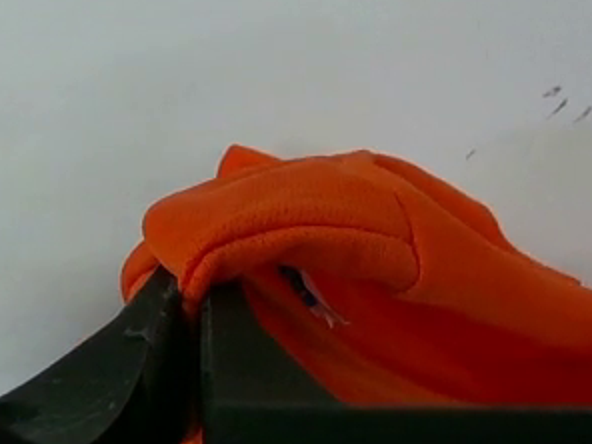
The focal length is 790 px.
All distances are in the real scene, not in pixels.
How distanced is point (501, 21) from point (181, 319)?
425mm

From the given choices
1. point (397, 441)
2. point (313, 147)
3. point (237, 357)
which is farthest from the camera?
point (313, 147)

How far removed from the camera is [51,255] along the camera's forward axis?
523 millimetres

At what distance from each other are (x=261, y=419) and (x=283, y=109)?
19.09 inches

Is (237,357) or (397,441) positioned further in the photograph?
(237,357)

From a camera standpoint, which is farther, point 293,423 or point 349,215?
point 349,215

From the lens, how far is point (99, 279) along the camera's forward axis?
50.5 centimetres

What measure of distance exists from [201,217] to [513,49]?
391 millimetres

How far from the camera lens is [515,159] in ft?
1.49

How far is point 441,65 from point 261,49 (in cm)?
12.5

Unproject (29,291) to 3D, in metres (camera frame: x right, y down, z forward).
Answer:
(-0.179, 0.046, 0.517)

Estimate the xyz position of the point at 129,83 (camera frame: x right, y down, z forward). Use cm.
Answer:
(-12.2, -10.2, 56.1)

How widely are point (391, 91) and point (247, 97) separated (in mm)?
97

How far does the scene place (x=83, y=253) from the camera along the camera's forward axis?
1.694ft

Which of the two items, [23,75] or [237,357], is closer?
[237,357]

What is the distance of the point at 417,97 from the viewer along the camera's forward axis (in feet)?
1.60

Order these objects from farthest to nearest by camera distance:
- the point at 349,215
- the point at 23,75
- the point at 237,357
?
1. the point at 23,75
2. the point at 349,215
3. the point at 237,357

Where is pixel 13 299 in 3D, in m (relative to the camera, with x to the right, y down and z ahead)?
(-0.191, 0.052, 0.518)

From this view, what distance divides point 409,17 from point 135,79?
0.20 m

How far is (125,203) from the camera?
52.2 cm

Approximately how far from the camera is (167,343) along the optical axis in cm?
10.5

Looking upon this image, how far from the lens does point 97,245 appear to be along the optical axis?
0.52 meters

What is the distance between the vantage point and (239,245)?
13.1 cm
